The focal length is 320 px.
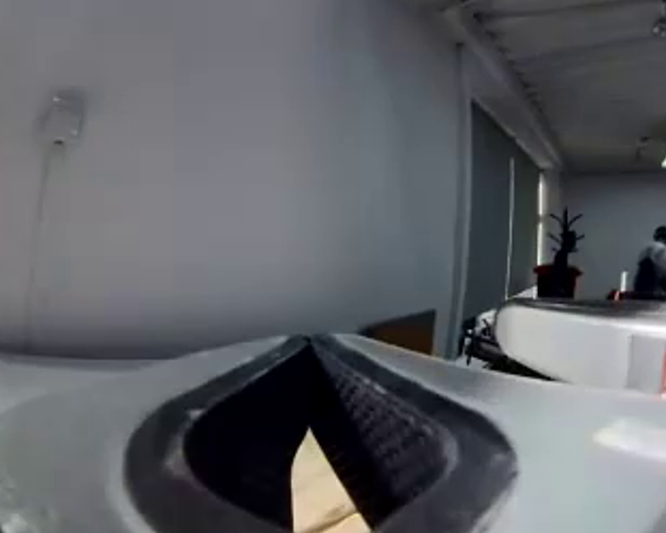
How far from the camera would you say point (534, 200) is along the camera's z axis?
13.555ft

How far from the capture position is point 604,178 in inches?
158.61

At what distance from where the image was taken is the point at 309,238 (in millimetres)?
1051

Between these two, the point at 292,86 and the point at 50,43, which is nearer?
the point at 50,43

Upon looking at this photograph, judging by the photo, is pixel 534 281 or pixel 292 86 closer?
pixel 292 86

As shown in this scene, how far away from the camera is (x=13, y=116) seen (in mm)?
434

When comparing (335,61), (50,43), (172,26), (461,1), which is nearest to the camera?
(50,43)

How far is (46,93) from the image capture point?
1.524ft

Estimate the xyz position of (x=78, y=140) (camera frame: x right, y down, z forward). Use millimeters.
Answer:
(-556, -246, 541)

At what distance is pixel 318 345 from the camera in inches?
4.29

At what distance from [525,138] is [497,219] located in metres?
1.233

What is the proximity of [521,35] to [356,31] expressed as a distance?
1.653 metres

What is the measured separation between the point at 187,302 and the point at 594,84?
3.555 meters

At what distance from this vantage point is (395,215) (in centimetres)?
138.6

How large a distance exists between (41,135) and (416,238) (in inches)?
57.83

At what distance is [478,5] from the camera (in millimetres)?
1554

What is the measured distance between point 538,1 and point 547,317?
2.409 meters

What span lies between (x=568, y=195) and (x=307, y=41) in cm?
516.8

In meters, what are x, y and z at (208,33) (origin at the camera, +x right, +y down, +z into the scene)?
(-0.337, -0.616, 0.677)

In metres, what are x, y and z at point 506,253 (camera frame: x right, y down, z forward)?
(1.870, -0.074, 3.335)

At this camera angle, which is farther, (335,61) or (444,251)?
(444,251)

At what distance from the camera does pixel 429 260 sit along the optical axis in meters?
1.665

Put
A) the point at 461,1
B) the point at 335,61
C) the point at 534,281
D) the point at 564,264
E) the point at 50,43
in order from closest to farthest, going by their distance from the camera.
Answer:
the point at 50,43
the point at 335,61
the point at 461,1
the point at 564,264
the point at 534,281
